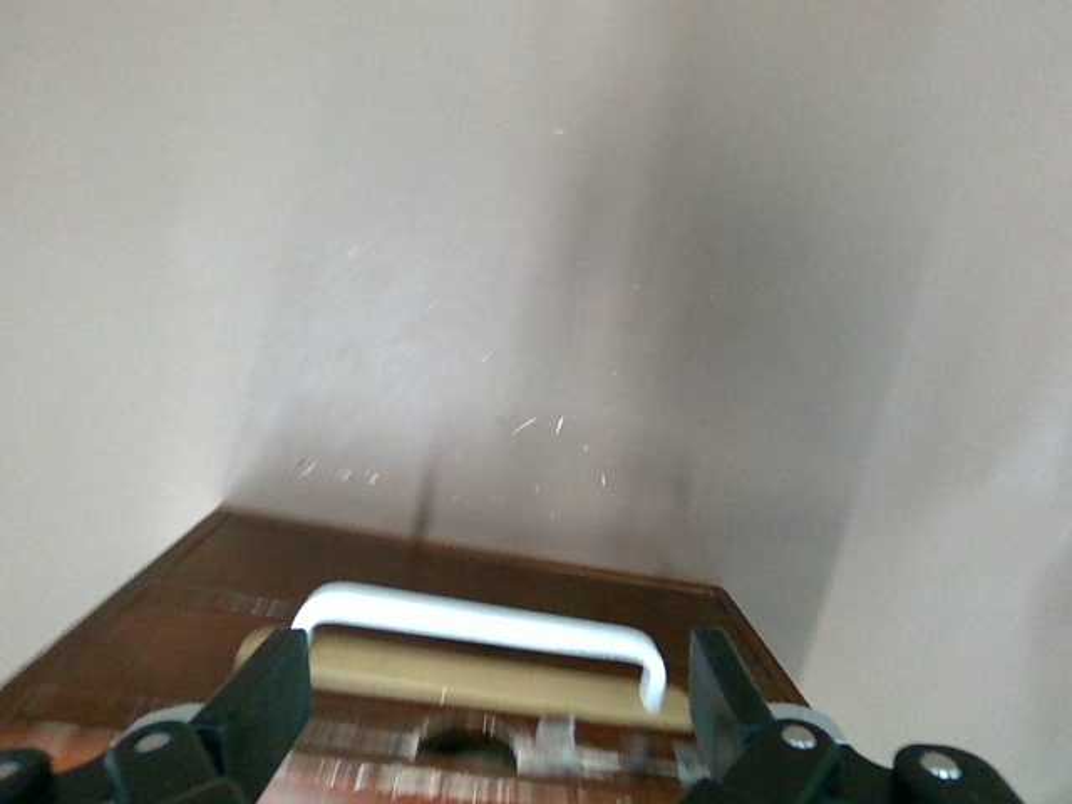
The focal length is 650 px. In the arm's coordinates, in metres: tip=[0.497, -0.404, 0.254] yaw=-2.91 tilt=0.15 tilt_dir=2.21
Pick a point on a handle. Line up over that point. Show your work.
Handle: at (340, 603)
Where the gripper would land: (500, 417)
Error right in the image ≈ -0.070 m
Error up in the image ≈ -0.044 m
Image right, in the arm's axes = (cos(yaw), sin(yaw)) = (cos(-2.91), sin(-2.91)) = (-0.973, -0.230)
Image up, in the arm's axes = (-sin(yaw), cos(yaw)) = (0.230, -0.973)
Move = error right · image right + error up · image up = -0.070 · (-0.973, -0.230) + (-0.044) · (0.230, -0.973) = (0.058, 0.059) m
Goal = tip + move = (0.497, -0.404) + (0.058, 0.059) = (0.555, -0.345) m
Distance to move = √(0.058² + 0.059²) = 0.083 m
Lined up before moving (within 0.02 m)? 0.083 ≥ 0.02, so no
